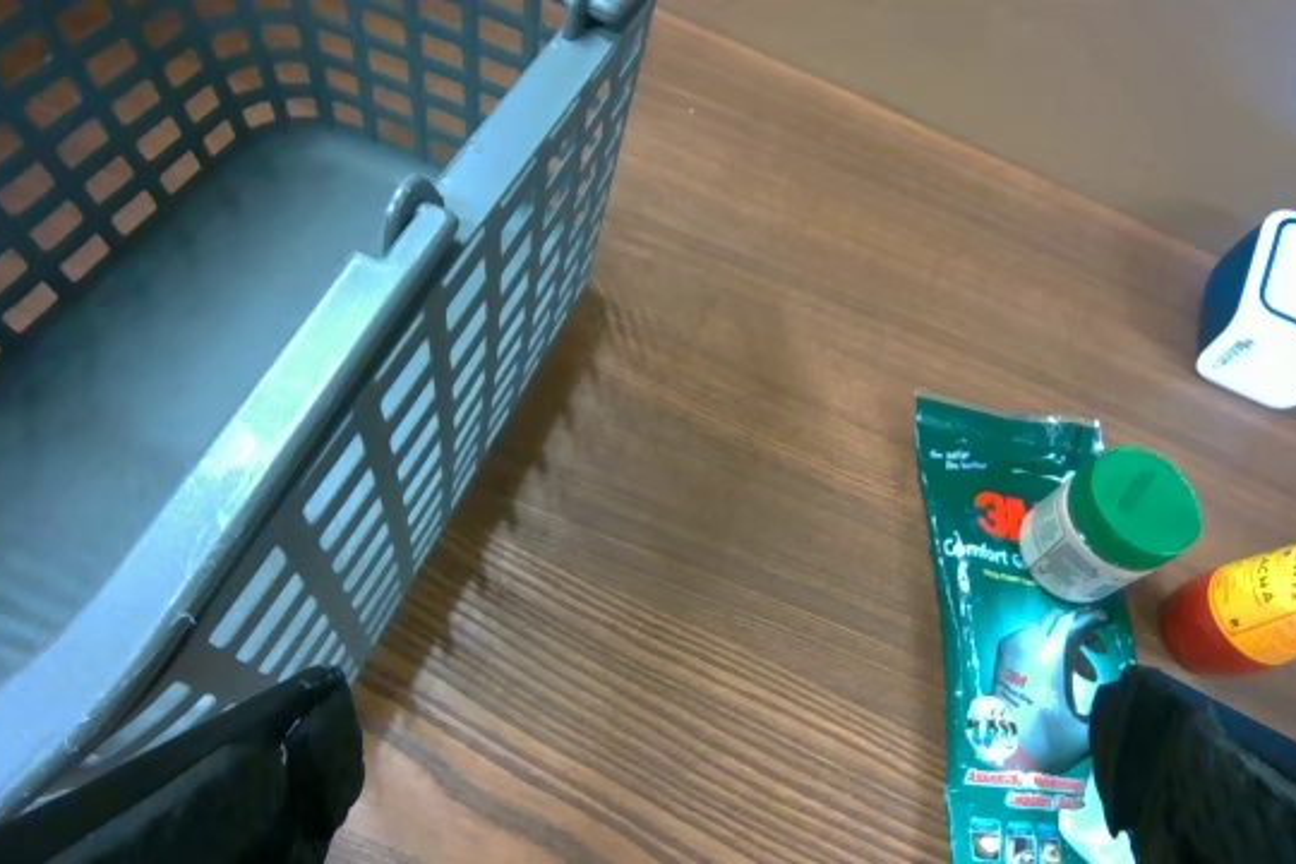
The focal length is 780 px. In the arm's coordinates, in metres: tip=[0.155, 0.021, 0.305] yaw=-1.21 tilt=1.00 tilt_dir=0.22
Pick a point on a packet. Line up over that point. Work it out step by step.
Packet: at (1035, 649)
Going straight down, the gripper lands at: (586, 837)
Offset right in the picture ≈ 0.245 m
Offset up in the picture ≈ 0.101 m
Picture right, in the arm's axes = (cos(yaw), sin(yaw)) = (cos(-1.21), sin(-1.21)) = (0.353, -0.936)
Picture up, in the arm's axes = (-sin(yaw), cos(yaw)) = (0.936, 0.353)
Move = offset right · picture right + offset up · picture up = 0.245 · (0.353, -0.936) + 0.101 · (0.936, 0.353) = (0.181, -0.194) m
Target = tip + move = (0.155, 0.021) + (0.181, -0.194) = (0.336, -0.173) m
Distance to move = √(0.181² + (-0.194)²) = 0.265 m
Lined up to begin with (within 0.02 m)? 0.265 ≥ 0.02, so no
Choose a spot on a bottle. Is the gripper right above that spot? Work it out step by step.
Bottle: at (1287, 601)
Going straight down, the gripper lands at: (586, 837)
Offset right in the picture ≈ 0.348 m
Offset up in the picture ≈ 0.112 m
Picture right, in the arm's axes = (cos(yaw), sin(yaw)) = (cos(-1.21), sin(-1.21)) = (0.353, -0.936)
Picture up, in the arm's axes = (-sin(yaw), cos(yaw)) = (0.936, 0.353)
Move = offset right · picture right + offset up · picture up = 0.348 · (0.353, -0.936) + 0.112 · (0.936, 0.353) = (0.228, -0.286) m
Target = tip + move = (0.155, 0.021) + (0.228, -0.286) = (0.383, -0.265) m
Distance to move = √(0.228² + (-0.286)²) = 0.366 m
Lined up (within 0.02 m)? 0.366 ≥ 0.02, so no
